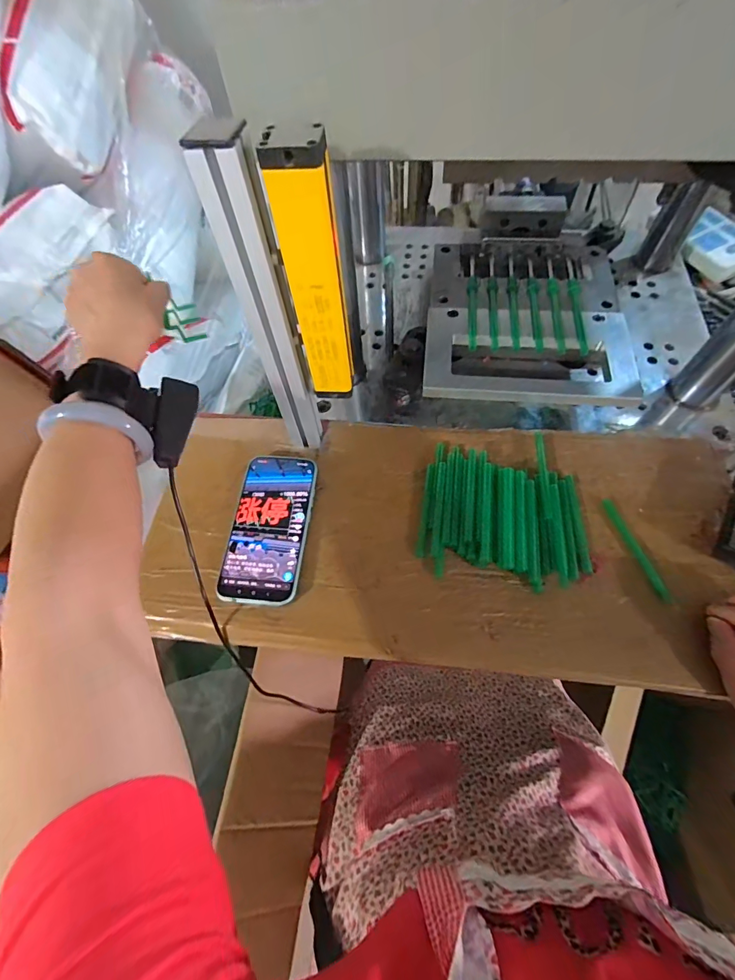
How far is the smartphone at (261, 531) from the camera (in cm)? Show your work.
Opposite edges: (282, 456), (253, 605)
True size parallel to the image plane: about 15.7 cm
Apparent size = sqrt((282 - 253)^2 + (605 - 456)^2) = 152 px
Focal length: about 400 px
Depth = focal length * true size / apparent size = 400 * 15.7 / 152 = 41.3 cm
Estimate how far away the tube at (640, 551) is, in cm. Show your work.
Opposite edges: (604, 499), (669, 602)
True size parallel to the image plane: about 11.9 cm
Apparent size = sqrt((669 - 604)^2 + (602 - 499)^2) = 122 px
Depth = focal length * true size / apparent size = 400 * 11.9 / 122 = 39.0 cm
